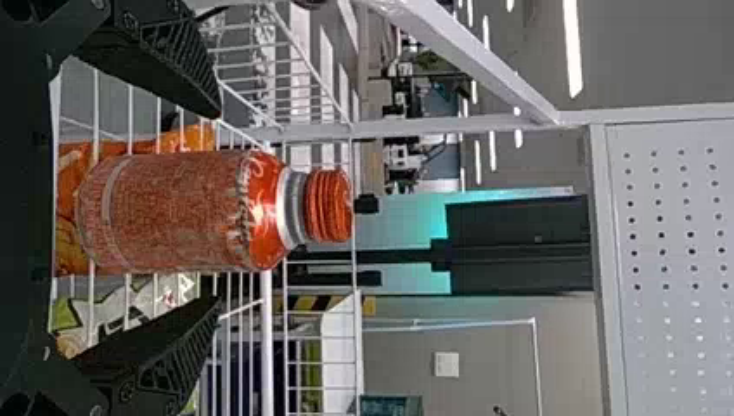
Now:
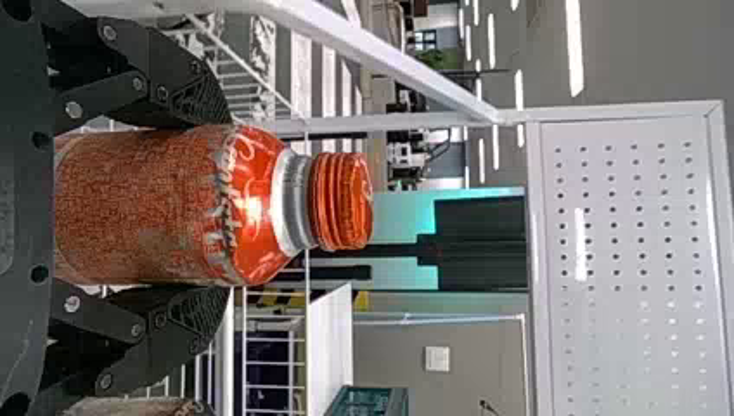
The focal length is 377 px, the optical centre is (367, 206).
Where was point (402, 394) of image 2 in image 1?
[417, 403]
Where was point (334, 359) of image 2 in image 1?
[347, 369]
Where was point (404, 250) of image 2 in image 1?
[417, 255]
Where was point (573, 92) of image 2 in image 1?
[572, 94]
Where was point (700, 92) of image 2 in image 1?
[703, 92]
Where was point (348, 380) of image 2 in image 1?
[360, 389]
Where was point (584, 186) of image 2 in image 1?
[656, 193]
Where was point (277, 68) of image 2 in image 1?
[277, 72]
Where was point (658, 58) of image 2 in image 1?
[659, 57]
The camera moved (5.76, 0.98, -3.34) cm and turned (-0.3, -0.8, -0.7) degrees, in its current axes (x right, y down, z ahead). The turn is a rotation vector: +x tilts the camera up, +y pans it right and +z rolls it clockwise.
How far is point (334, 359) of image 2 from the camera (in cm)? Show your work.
Same point in image 1: (347, 369)
Lens distortion: small
Without the rotation = (347, 369) rotated by (0.3, 0.8, 0.7) degrees = (350, 366)
Shift in x = 350 - 334 = 16 px
Pixels from centre = 350 - 367 = -17 px
Depth = (focal length * move right - pixels from centre * move ahead) / shift = (377 * 5.76 - (-17) * (-3.34)) / 16 = (2171.52 - 56.78) / 16 = 2114.74 / 16 = 132.2 cm
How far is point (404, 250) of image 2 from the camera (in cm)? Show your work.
Same point in image 1: (417, 255)
Lens distortion: small
Without the rotation = (417, 255) rotated by (0.3, 0.8, 0.7) degrees = (422, 254)
Shift in x = 422 - 404 = 18 px
Pixels from centre = 422 - 367 = 55 px
Depth = (focal length * move right - pixels from centre * move ahead) / shift = (377 * 5.76 - 55 * (-3.34)) / 18 = (2171.52 - (-183.7)) / 18 = 2355.22 / 18 = 130.8 cm
